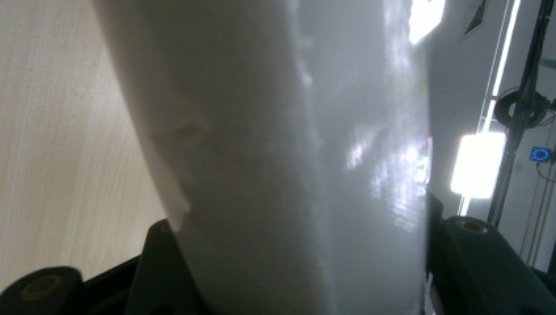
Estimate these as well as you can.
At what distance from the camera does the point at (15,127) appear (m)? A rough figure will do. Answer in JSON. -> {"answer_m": 0.16}
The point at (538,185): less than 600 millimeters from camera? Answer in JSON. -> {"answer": false}
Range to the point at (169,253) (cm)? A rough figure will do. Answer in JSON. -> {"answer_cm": 7}
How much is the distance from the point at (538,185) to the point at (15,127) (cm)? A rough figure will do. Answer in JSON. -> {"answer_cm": 168}
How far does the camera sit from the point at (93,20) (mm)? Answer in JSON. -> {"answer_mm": 198}
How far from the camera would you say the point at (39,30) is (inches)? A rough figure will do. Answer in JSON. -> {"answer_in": 6}
